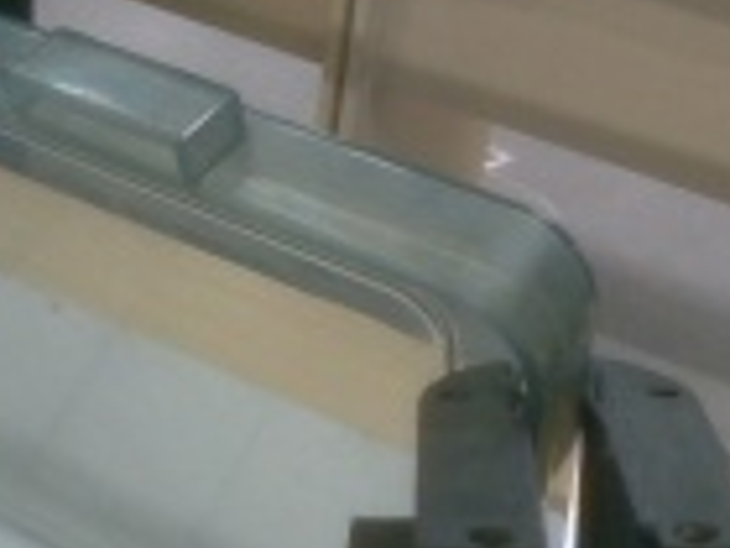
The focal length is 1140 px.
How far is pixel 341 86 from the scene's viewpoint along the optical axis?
177.8cm

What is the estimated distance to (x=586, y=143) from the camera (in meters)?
1.66

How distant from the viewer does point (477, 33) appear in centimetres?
167.4

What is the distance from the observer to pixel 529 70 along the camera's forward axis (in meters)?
1.66

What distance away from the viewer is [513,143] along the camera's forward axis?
2561mm

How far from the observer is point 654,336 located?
1.90m

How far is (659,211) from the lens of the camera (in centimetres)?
239.5

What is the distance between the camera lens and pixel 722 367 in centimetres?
184.0

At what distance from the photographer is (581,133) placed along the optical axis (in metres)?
1.65
